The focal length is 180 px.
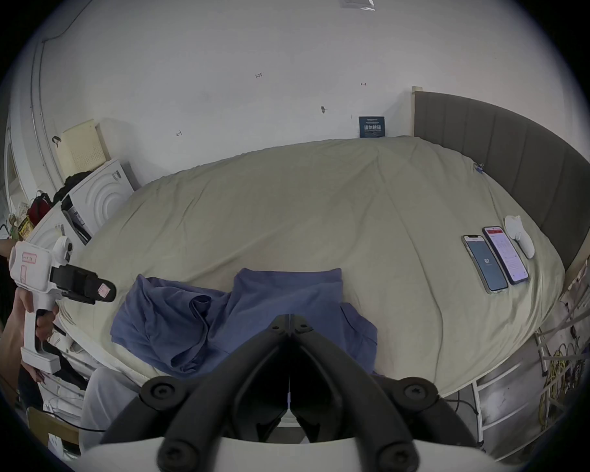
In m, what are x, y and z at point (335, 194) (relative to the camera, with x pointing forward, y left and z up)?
(0.472, -0.107, 0.111)

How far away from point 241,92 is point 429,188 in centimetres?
111.0

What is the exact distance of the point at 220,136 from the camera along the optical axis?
1.042 m

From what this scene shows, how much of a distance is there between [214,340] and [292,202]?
0.361 metres

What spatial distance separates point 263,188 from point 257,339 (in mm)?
532

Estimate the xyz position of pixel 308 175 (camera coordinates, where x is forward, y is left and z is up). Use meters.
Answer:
(0.587, -0.045, 0.201)

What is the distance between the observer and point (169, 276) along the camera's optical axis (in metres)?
0.340

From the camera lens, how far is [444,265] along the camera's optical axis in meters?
0.259

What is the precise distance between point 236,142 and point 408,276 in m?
1.206

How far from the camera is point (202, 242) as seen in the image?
407 mm

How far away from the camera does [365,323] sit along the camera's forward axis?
0.211 meters

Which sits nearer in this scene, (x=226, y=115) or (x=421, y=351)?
(x=421, y=351)

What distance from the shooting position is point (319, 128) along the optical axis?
1.024 metres

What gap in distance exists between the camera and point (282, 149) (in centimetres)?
94.0

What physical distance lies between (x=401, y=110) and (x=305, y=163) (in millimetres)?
869

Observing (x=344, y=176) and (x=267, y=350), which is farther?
(x=344, y=176)

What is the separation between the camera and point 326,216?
406 millimetres

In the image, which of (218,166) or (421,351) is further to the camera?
(218,166)

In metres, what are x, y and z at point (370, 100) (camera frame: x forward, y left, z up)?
(0.880, -0.472, 0.843)

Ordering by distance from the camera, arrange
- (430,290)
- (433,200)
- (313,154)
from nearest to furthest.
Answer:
1. (430,290)
2. (433,200)
3. (313,154)

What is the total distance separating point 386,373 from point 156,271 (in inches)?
19.47

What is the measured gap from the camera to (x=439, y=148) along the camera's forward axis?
2.054ft

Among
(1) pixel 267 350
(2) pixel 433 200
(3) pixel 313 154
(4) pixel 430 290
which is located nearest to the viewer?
(1) pixel 267 350
